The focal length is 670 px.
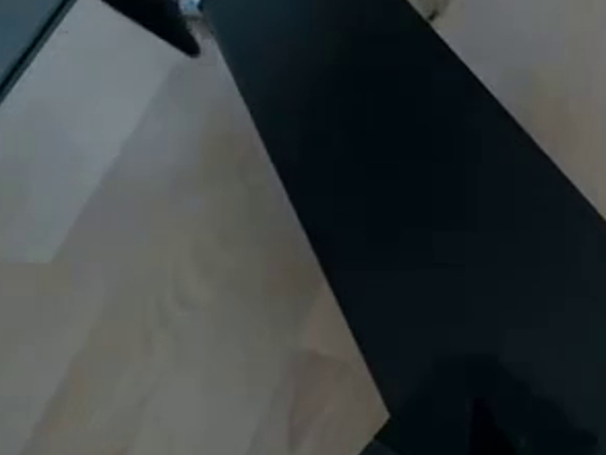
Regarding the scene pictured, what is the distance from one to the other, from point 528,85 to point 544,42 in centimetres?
1.6

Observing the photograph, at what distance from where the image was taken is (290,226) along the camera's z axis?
0.664ft

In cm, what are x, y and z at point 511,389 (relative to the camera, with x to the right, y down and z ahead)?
(2.8, 2.2, 8.6)

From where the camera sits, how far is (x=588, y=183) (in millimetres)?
159

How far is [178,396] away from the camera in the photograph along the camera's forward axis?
189mm

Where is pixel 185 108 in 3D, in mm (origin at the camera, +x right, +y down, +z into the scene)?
(-42, -44, 260)

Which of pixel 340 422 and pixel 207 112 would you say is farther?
pixel 207 112

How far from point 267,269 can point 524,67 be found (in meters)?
0.095

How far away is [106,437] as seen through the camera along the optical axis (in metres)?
0.194

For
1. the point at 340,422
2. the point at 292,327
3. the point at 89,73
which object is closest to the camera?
the point at 340,422

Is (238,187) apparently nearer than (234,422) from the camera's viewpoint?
No

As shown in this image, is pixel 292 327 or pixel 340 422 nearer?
pixel 340 422

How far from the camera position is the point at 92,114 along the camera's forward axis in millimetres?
288

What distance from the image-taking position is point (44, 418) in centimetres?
21.1

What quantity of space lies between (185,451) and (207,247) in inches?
2.55

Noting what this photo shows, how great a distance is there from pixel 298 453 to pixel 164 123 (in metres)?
0.146

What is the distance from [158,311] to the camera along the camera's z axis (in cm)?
21.1

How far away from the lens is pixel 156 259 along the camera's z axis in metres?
0.225

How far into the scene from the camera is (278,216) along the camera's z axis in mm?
208

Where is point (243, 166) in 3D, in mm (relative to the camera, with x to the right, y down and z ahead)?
(-19, -20, 228)

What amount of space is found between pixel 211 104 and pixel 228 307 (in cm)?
8.9

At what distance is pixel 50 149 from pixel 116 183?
0.049 meters

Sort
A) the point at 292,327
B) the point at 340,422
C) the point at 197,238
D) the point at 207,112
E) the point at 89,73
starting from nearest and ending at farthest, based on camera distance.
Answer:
the point at 340,422
the point at 292,327
the point at 197,238
the point at 207,112
the point at 89,73
